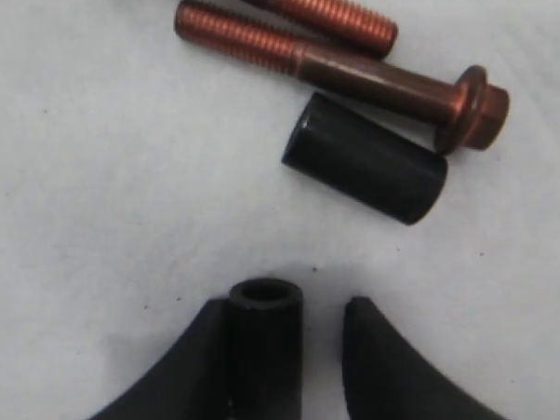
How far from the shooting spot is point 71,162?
108mm

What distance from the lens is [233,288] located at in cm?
11.0

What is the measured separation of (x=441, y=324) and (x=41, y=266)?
101mm

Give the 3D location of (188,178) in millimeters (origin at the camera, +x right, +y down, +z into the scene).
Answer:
(-22, -8, 109)

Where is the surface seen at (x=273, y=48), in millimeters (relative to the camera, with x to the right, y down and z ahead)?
(-1, -34, 95)

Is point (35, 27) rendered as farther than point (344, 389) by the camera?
No

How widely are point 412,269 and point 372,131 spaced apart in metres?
0.04

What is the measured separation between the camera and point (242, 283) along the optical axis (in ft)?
0.37

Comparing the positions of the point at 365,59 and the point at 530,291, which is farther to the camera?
the point at 530,291

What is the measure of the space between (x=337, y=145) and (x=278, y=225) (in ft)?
0.09

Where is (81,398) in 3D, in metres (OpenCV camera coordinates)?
(-0.051, 0.048, 0.123)

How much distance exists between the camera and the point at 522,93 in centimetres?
10.6

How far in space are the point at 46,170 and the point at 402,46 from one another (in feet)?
0.28

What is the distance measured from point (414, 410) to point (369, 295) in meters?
0.05

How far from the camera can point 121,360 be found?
12.0 centimetres

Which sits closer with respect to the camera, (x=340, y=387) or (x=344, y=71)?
(x=344, y=71)

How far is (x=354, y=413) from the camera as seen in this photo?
0.11 metres

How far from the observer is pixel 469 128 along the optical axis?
94mm

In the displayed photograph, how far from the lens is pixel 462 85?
0.318 ft

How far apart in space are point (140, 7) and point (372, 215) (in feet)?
0.23

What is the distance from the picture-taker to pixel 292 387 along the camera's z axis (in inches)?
4.29
